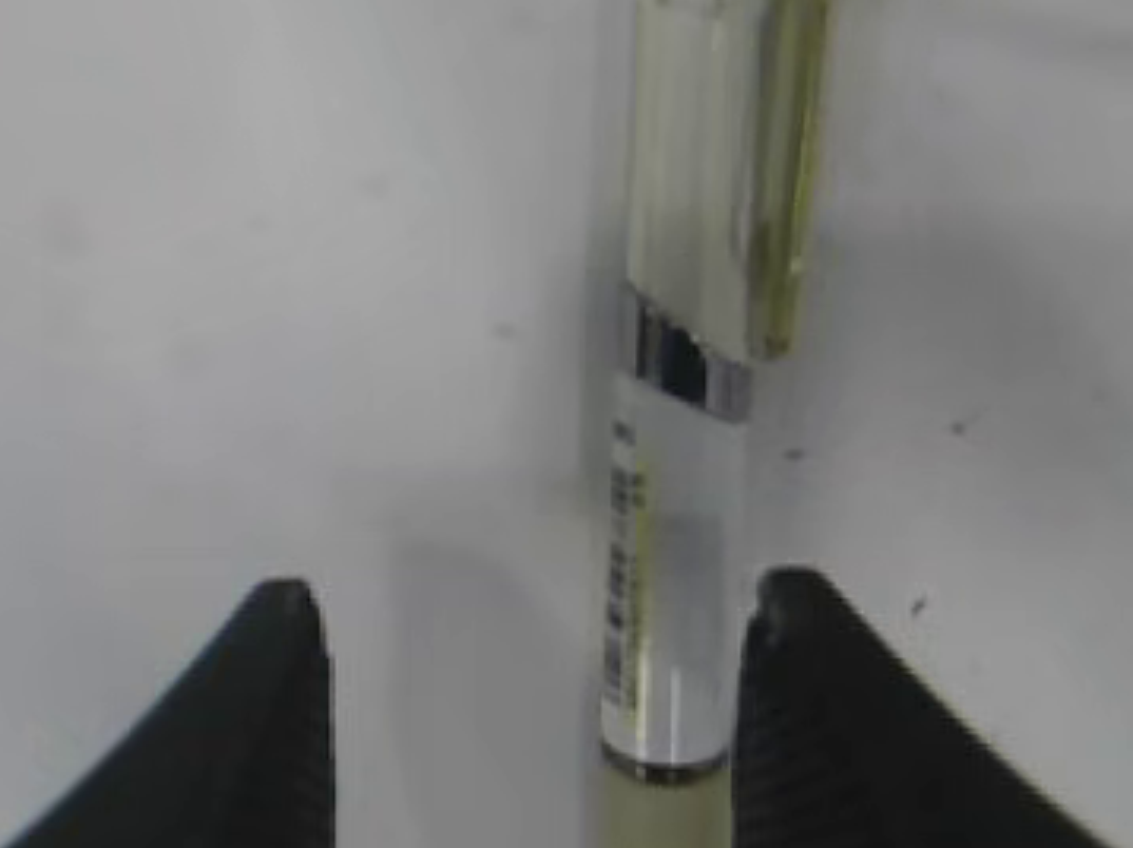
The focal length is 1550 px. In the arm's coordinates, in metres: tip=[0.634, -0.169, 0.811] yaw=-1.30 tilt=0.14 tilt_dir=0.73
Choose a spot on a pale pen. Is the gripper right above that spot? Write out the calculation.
Pale pen: pixel (697, 327)
Going straight down, the gripper lands at: (535, 503)
Offset right in the picture: about 0.014 m
Offset up in the picture: about 0.020 m
Picture right, in the arm's axes = (cos(yaw), sin(yaw)) = (cos(-1.30), sin(-1.30)) = (0.267, -0.964)
Picture up, in the arm's axes = (-sin(yaw), cos(yaw)) = (0.964, 0.267)
Move = offset right * picture right + offset up * picture up = 0.014 * (0.267, -0.964) + 0.020 * (0.964, 0.267) = (0.023, -0.008) m
Target = tip + move = (0.634, -0.169) + (0.023, -0.008) = (0.657, -0.177) m
Distance to move = sqrt(0.023^2 + (-0.008)^2) = 0.024 m
Lined up (within 0.02 m)? 0.024 >= 0.02, so no
